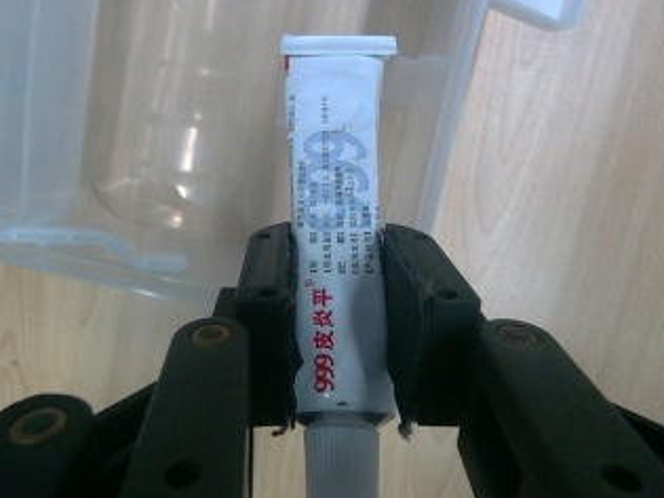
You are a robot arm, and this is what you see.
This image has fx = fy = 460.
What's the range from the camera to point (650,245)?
The camera sees point (650,245) at a depth of 258 mm.
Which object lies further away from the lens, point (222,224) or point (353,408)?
Seen from the camera, of point (222,224) and point (353,408) the further one is point (222,224).
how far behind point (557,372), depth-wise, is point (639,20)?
How much farther point (639,20) is than point (557,372) from the camera: 175 mm.
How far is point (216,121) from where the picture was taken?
Point (216,121) is at a depth of 257 mm.
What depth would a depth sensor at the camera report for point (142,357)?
The camera is separated from point (142,357) by 282 mm.
